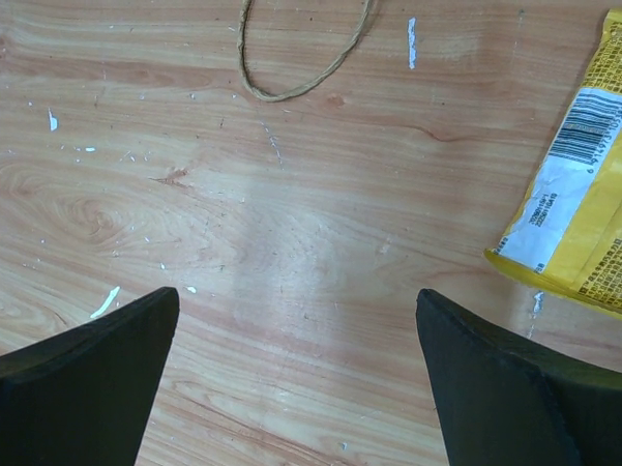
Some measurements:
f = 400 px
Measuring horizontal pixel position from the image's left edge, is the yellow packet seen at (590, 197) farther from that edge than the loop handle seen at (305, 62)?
yes
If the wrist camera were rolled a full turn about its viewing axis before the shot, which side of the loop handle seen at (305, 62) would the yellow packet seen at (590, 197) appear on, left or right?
right
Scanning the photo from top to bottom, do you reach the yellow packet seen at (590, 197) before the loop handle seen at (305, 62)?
no
